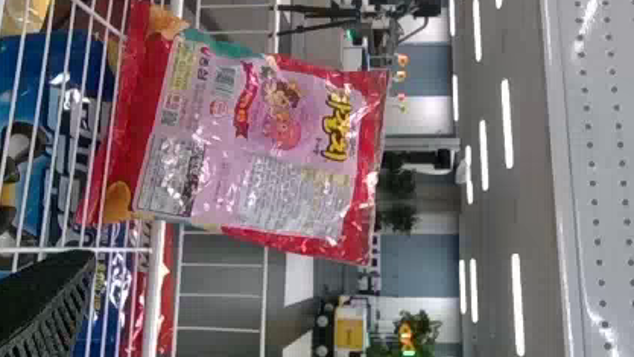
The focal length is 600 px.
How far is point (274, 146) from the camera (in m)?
0.48
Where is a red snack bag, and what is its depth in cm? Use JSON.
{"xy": [253, 146], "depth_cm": 46.8}
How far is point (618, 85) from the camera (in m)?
0.50
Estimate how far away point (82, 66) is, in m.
0.49
